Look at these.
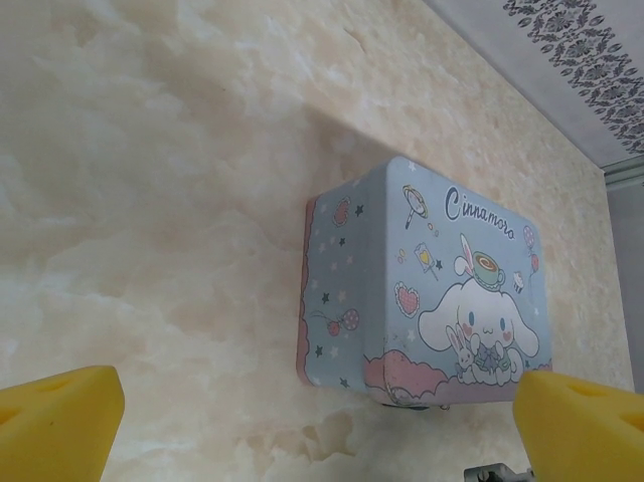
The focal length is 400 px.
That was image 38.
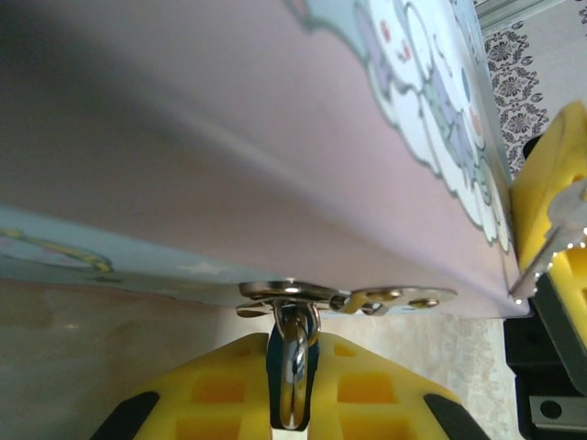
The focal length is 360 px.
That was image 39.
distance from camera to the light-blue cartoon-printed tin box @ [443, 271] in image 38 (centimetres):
21.9
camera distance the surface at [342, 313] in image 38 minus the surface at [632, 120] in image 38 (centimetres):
-40.9
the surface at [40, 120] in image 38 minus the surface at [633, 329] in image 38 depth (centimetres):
-48.6
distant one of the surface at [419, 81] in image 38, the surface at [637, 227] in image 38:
surface at [637, 227] in image 38
